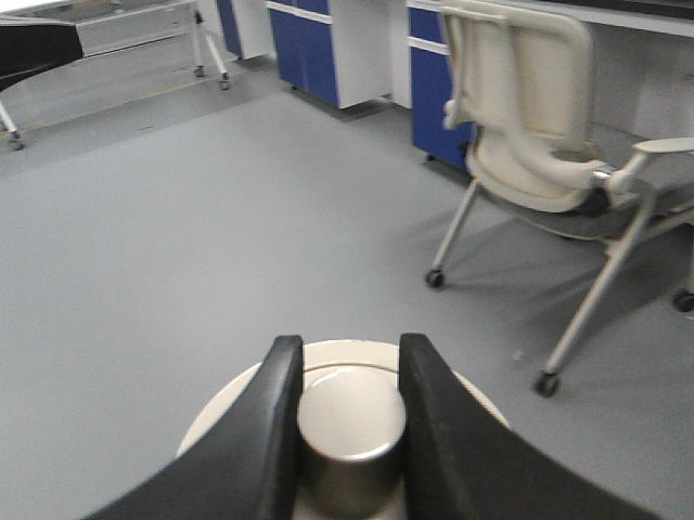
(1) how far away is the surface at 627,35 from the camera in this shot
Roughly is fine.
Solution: 5 feet
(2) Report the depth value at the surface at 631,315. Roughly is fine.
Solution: 5 feet
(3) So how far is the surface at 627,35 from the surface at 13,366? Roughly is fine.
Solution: 7 feet
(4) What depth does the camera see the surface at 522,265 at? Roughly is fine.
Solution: 6 feet
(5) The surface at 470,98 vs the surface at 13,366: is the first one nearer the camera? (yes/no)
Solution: yes
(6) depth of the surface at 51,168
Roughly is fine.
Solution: 9 feet
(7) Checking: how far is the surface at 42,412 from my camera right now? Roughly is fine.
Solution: 5 feet
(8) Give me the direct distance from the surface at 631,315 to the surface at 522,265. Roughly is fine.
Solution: 1 foot
